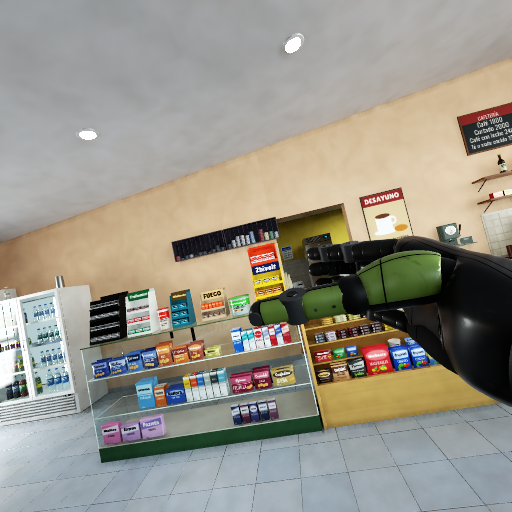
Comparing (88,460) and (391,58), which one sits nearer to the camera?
(88,460)

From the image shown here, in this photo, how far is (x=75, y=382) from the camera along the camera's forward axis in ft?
12.051

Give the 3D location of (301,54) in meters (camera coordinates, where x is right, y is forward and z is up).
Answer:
(0.428, 2.447, 1.896)

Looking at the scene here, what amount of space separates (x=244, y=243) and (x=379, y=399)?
2.539 meters

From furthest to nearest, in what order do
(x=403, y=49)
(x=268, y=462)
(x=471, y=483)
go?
(x=403, y=49), (x=268, y=462), (x=471, y=483)

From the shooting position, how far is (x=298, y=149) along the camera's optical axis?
3971 mm

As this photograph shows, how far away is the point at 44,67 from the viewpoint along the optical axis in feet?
6.067

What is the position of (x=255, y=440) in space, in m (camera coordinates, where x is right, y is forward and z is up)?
(-0.004, 2.236, -1.587)

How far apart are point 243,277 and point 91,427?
2.658 metres

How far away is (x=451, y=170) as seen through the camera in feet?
12.123

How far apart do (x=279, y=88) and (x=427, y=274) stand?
10.678 ft

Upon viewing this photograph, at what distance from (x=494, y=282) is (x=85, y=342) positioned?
16.135 ft

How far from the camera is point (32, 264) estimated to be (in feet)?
14.664

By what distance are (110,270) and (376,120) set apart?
4.765 m

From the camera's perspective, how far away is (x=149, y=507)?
1.779m

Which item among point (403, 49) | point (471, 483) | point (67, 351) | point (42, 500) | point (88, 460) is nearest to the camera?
point (471, 483)

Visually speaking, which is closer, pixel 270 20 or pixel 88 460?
pixel 270 20

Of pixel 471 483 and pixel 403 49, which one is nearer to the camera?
pixel 471 483

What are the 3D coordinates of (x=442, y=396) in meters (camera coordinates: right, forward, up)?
(1.496, 2.085, -1.127)

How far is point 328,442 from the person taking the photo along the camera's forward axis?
6.628 ft

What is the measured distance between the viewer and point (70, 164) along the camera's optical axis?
9.881 feet

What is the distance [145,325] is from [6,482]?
185.0cm

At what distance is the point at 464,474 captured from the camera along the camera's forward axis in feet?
4.975
